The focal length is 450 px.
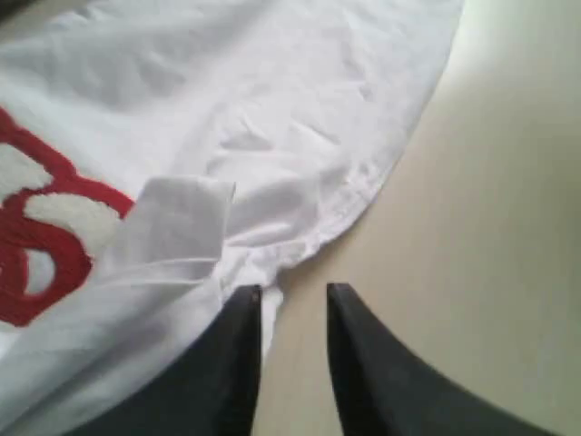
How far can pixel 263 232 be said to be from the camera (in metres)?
0.226

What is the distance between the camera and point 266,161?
24.8 cm

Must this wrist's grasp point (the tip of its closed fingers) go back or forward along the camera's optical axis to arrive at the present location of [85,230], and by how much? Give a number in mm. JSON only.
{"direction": "forward", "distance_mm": 57}

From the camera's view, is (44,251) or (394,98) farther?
(394,98)

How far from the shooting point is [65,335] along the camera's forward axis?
13.9 centimetres

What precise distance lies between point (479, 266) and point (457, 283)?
0.021 meters

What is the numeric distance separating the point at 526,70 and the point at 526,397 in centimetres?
27.7

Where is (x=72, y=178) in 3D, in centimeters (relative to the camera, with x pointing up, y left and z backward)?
(0.8, 9.1, -18.9)

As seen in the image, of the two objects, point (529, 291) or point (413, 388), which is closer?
point (413, 388)

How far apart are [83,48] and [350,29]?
0.667 ft

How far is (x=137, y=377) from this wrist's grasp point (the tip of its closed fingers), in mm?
69

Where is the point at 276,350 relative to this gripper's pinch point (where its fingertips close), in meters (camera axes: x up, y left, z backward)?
(-0.040, 0.008, -0.093)

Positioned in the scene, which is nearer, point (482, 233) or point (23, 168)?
point (23, 168)

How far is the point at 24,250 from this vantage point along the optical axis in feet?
0.551

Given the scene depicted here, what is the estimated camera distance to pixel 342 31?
350 mm

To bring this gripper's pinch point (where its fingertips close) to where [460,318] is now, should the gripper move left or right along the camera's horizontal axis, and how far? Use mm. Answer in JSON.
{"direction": "right", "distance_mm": 93}

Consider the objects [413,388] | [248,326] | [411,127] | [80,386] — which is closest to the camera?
[413,388]

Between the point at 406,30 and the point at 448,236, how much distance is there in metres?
0.194

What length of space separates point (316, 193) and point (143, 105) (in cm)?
10.6

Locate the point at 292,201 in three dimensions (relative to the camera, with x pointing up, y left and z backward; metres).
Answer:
(-0.002, -0.002, -0.240)

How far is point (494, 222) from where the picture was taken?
0.289m

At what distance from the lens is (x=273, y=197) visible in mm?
233

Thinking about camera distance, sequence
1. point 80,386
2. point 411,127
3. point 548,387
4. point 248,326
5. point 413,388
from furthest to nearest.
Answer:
point 411,127, point 548,387, point 80,386, point 248,326, point 413,388

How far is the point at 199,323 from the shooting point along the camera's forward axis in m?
0.167

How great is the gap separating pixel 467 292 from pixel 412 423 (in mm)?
217

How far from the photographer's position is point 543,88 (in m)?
0.381

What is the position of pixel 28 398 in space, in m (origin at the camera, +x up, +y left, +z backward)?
(-0.060, 0.078, -0.135)
